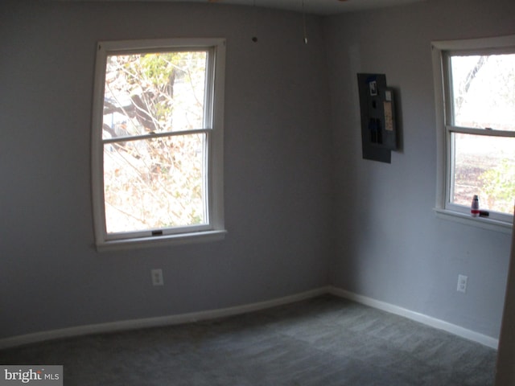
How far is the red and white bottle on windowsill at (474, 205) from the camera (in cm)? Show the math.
Opposite edges: (475, 194), (475, 216)
Actual size ≈ 14.8 cm
Size in pixels = 216 − 194 = 22 px
Focal length ≈ 610 px
Distance from the camera = focal length × actual size / size in pixels = 610 × 14.8 / 22 = 410.4 cm
